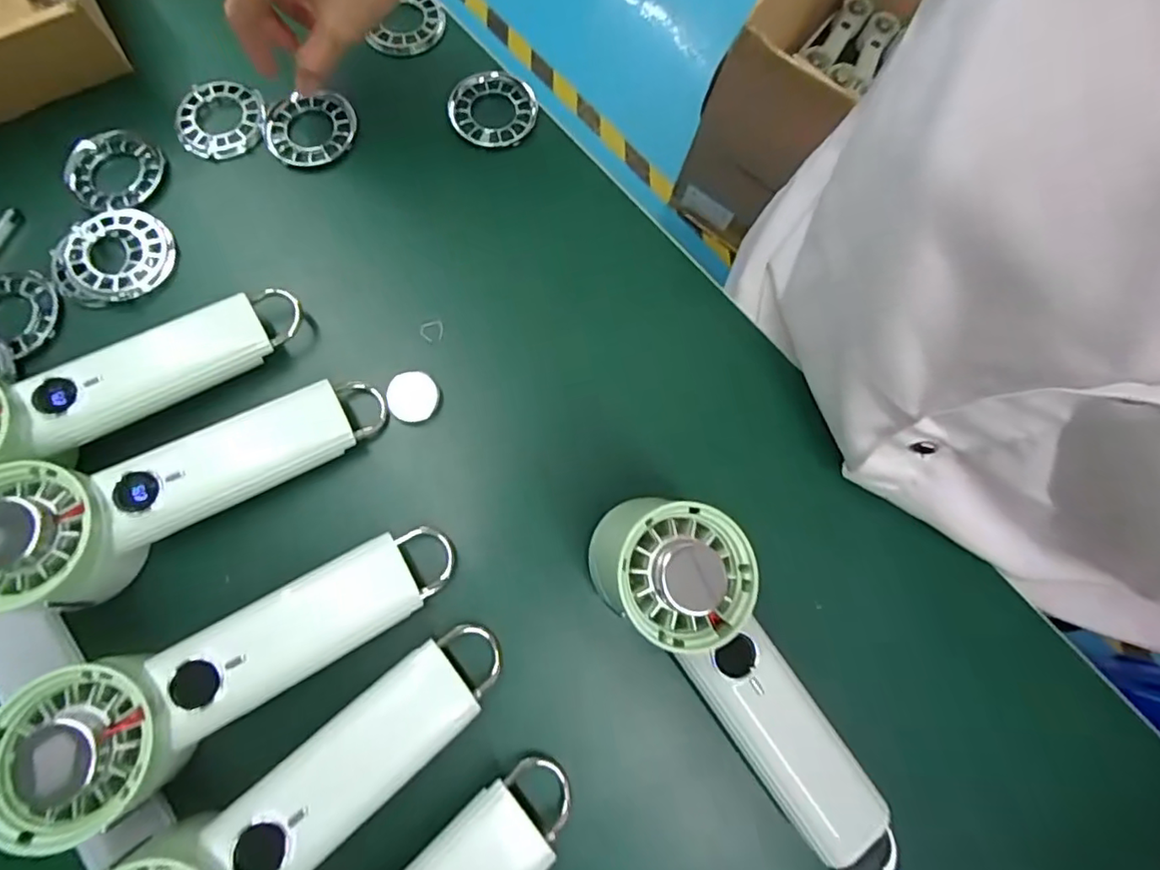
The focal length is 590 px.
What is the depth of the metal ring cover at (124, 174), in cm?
37.3
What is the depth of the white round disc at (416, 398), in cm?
33.6
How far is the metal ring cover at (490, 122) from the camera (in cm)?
40.0
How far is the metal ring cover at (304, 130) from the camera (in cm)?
39.0
